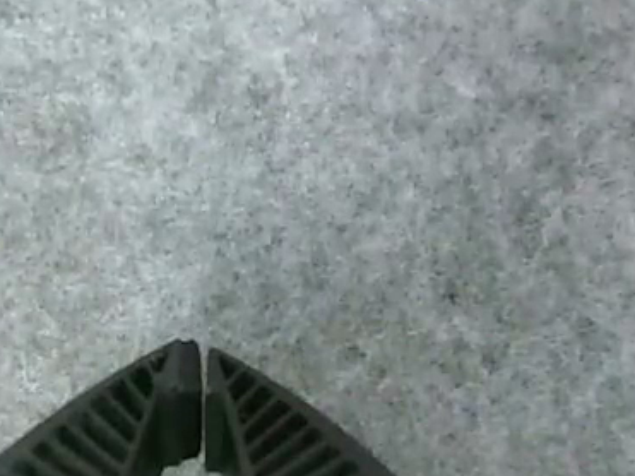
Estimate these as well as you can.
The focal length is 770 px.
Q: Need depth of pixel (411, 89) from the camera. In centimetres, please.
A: About 14.2cm.
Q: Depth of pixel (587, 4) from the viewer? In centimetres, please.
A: Its depth is about 14.5cm.
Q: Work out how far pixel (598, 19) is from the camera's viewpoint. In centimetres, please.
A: About 14.5cm.
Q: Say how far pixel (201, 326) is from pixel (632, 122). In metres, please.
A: Somewhere around 0.086m.
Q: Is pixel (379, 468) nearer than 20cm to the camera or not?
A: Yes
